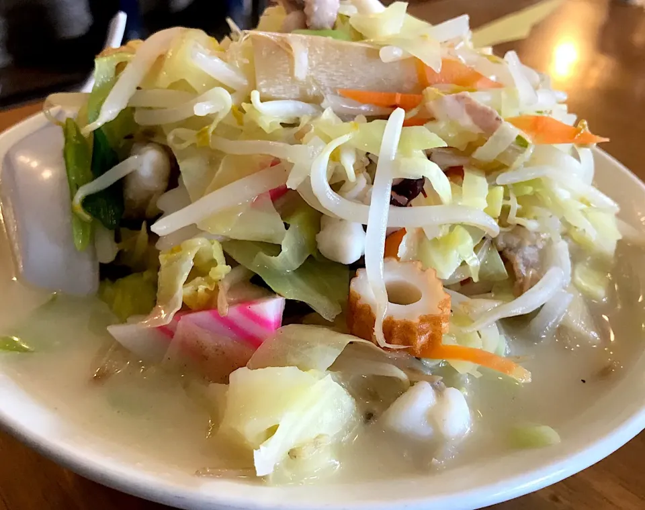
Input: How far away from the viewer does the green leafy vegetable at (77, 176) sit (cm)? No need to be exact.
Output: 24 cm
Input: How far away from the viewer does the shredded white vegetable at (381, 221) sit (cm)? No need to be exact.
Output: 22 cm
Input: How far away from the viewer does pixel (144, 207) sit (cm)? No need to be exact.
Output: 25 cm
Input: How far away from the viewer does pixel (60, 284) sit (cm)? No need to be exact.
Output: 24 cm
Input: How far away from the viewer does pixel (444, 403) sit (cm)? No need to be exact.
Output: 21 cm
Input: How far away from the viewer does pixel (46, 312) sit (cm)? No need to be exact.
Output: 24 cm
